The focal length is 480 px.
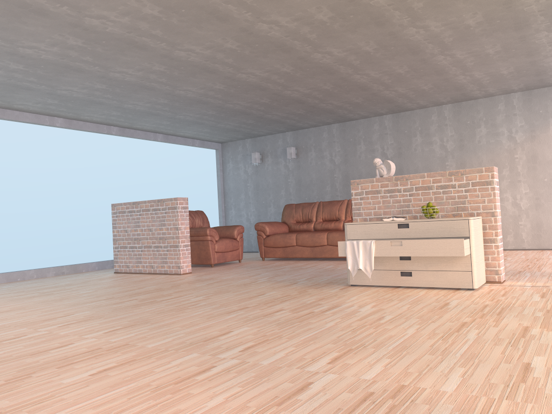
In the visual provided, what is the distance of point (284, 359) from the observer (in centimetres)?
232

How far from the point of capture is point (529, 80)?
267 inches

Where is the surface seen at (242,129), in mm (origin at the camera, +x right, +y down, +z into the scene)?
(-652, -1508, 9253)

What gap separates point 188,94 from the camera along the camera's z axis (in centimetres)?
660

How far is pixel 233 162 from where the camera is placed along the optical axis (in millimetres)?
10631

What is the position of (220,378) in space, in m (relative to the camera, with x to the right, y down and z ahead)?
(-0.24, 0.75, 2.09)

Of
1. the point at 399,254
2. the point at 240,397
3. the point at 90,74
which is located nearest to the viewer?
the point at 240,397

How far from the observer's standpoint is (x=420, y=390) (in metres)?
1.83

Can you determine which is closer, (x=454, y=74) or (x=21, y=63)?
(x=21, y=63)

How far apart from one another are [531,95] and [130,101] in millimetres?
6037

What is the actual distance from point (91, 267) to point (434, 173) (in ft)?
18.9

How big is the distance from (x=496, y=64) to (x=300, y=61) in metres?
2.53

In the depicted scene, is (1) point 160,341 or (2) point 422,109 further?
(2) point 422,109

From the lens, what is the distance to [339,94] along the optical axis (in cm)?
703

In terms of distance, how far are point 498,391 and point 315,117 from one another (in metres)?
7.18

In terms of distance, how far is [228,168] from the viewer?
10709mm

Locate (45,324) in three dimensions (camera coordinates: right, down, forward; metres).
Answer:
(-1.70, 0.87, 3.52)

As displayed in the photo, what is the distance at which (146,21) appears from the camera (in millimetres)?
4182

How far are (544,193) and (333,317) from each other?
219 inches

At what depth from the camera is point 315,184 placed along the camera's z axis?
9480 millimetres

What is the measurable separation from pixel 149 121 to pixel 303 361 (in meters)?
6.68

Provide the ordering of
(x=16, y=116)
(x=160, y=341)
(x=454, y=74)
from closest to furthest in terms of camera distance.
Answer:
(x=160, y=341) < (x=454, y=74) < (x=16, y=116)

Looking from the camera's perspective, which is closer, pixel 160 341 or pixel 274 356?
pixel 274 356
